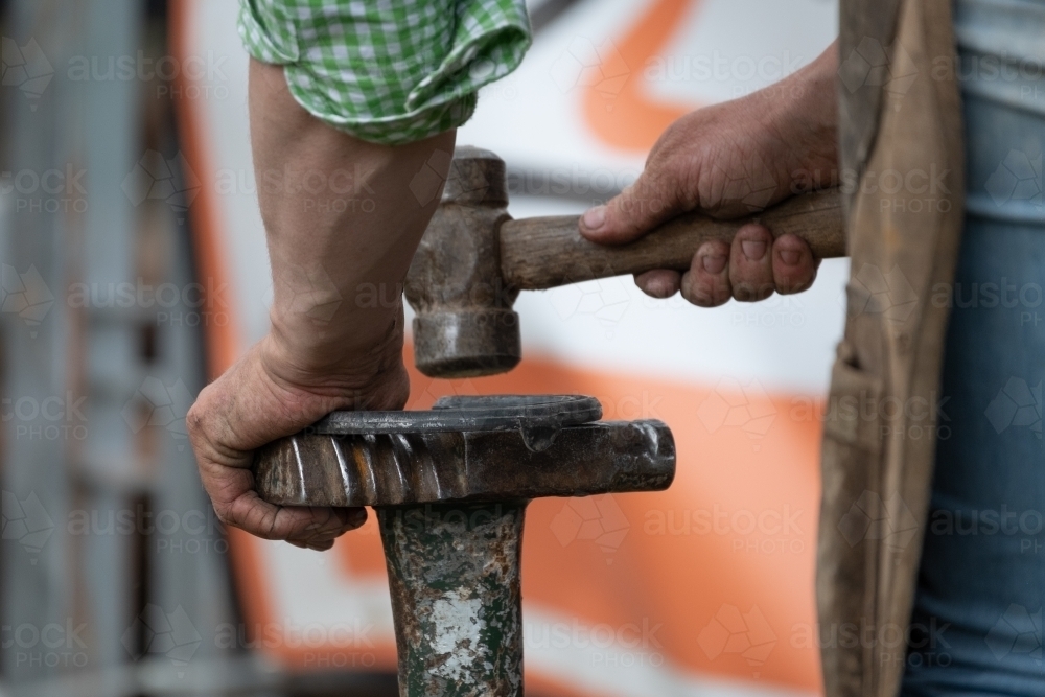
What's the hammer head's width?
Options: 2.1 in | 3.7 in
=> 2.1 in
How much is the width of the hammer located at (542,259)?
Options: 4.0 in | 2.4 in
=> 4.0 in
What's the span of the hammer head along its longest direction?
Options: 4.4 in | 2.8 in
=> 4.4 in
